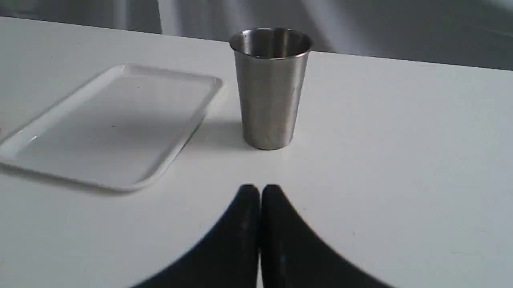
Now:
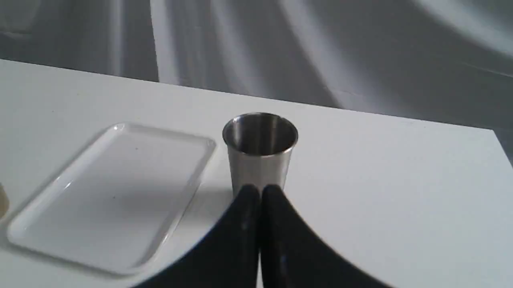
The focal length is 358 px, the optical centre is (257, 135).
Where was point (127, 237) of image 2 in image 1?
[127, 159]
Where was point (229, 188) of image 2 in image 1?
[238, 120]
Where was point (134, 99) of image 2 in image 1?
[136, 46]
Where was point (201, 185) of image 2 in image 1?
[207, 117]
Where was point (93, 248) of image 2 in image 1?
[89, 169]
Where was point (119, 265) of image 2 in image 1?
[118, 183]
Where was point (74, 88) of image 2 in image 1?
[74, 38]
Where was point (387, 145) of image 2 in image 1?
[406, 83]
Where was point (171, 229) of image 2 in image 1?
[174, 152]
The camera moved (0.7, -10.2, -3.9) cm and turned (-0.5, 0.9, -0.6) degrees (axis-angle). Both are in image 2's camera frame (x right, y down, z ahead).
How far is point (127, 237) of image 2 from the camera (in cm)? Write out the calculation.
In image 1: (127, 159)
Lens distortion: small
Without the rotation = (127, 159) rotated by (0.5, -0.9, 0.6) degrees = (120, 155)
Shift in y = 155 - 237 = -82 px
Pixels from centre = 155 - 135 = 20 px
Depth = (focal length * move down - pixels from centre * move ahead) / shift = (358 * (-10.2) - 20 * (-3.9)) / (-82) = (-3651.6 - (-78)) / (-82) = -3573.6 / (-82) = 43.6 cm
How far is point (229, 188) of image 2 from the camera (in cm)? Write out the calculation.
In image 1: (238, 120)
Lens distortion: small
Without the rotation = (238, 120) rotated by (0.5, -0.9, 0.6) degrees = (233, 117)
Shift in y = 117 - 188 = -71 px
Pixels from centre = 117 - 135 = -18 px
Depth = (focal length * move down - pixels from centre * move ahead) / shift = (358 * (-10.2) - (-18) * (-3.9)) / (-71) = (-3651.6 - 70.2) / (-71) = -3721.8 / (-71) = 52.4 cm
